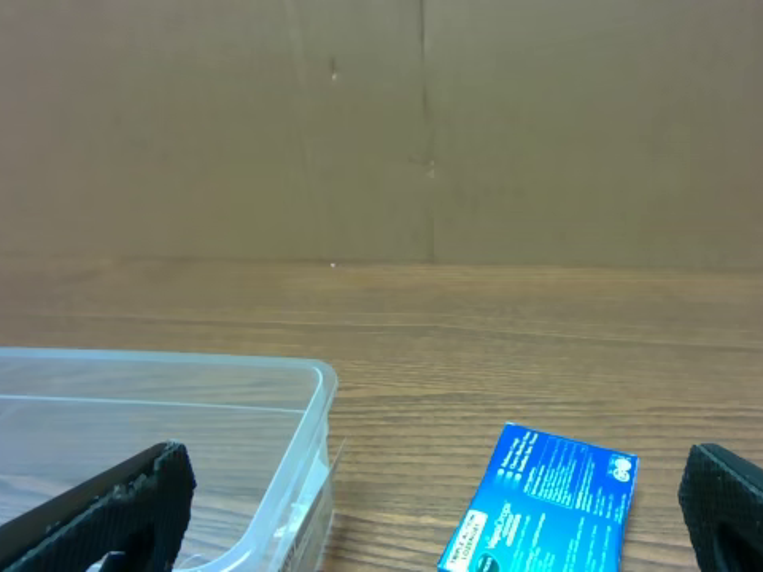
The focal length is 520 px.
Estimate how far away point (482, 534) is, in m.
0.26
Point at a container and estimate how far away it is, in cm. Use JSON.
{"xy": [40, 413], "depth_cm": 32.2}
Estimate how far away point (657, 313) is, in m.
0.51
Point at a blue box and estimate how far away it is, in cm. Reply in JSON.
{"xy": [546, 517], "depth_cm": 26.7}
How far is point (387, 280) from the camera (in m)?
0.60
